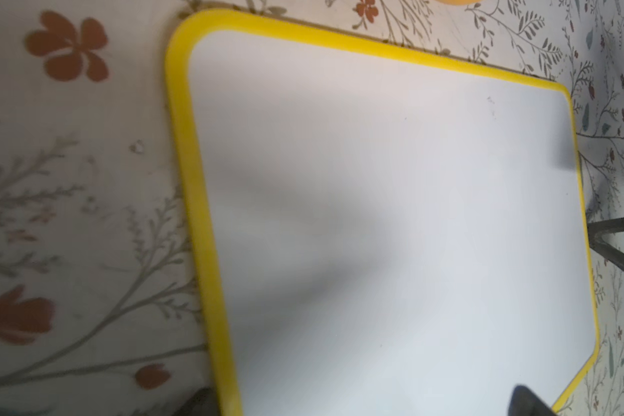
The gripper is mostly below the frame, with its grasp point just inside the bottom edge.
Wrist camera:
Looking at the wrist feed, should the fingers be moved up or down to point at the floral table cover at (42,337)?
1. down
2. up
2

Gripper pointing at the whiteboard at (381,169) with under 20 mm of offset from its axis?
1. Yes
2. No
2

How far sideways must you move the gripper to be aligned with the floral table cover?
1. right: 72 mm
2. left: 72 mm
2

Report the distance the whiteboard lies ahead of the fingertips along the gripper's heading.
1. 704 mm
2. 157 mm
3. 74 mm
4. 332 mm
3

